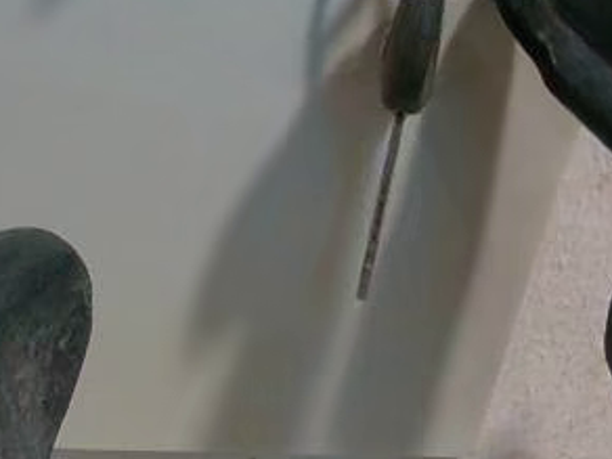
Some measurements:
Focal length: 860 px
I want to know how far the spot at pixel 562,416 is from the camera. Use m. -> The spot at pixel 562,416 sits about 0.297 m away.
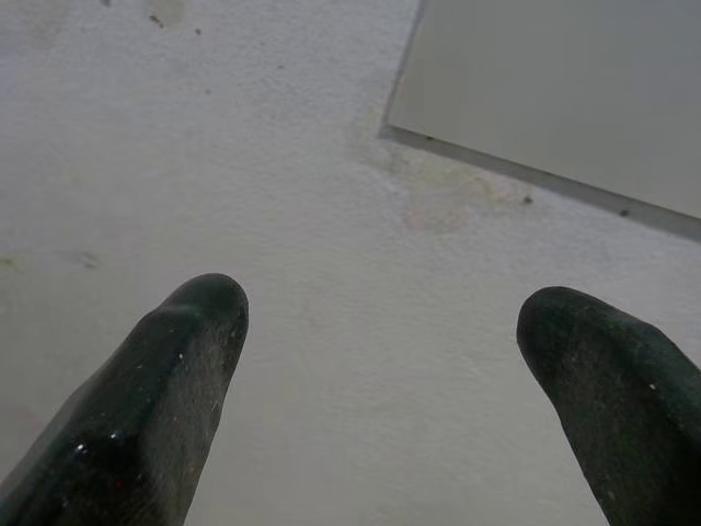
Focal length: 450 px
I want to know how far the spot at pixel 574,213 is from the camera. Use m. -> The spot at pixel 574,213 sits about 0.263 m away.
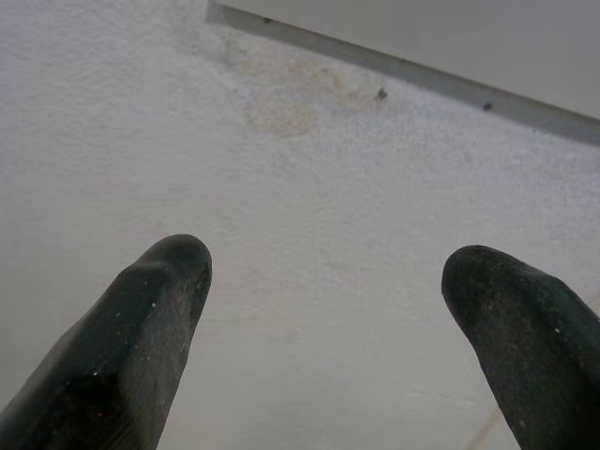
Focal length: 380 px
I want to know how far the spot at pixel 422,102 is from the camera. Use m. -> The spot at pixel 422,102 sits about 0.198 m away.
